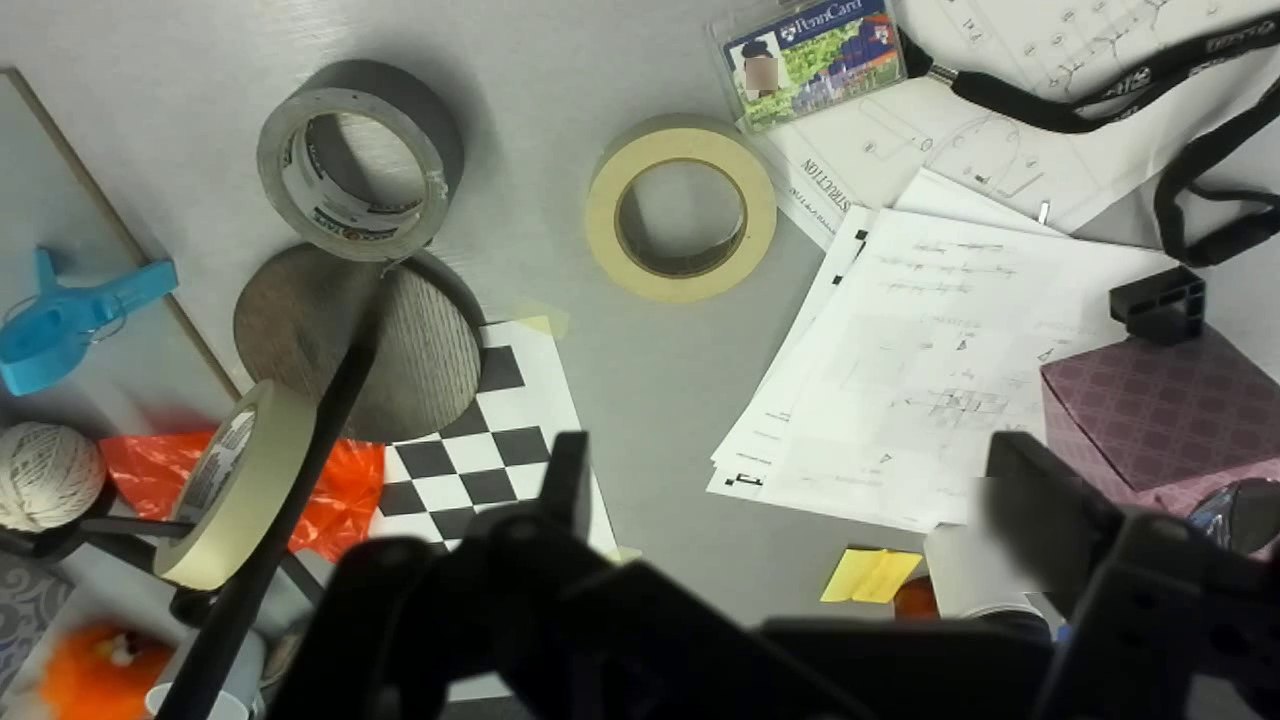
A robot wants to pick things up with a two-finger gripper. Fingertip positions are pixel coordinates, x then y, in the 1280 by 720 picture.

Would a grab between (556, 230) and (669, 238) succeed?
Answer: Yes

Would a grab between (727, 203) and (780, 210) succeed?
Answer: Yes

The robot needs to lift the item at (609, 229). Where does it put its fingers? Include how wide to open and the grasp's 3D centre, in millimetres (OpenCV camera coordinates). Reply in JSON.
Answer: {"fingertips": [[571, 222], [638, 214]], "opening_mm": 44, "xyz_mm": [-24, -92, 470]}

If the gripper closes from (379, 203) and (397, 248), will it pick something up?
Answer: No

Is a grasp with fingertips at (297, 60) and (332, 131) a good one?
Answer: Yes

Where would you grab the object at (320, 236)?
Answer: [[266, 88], [328, 133]]

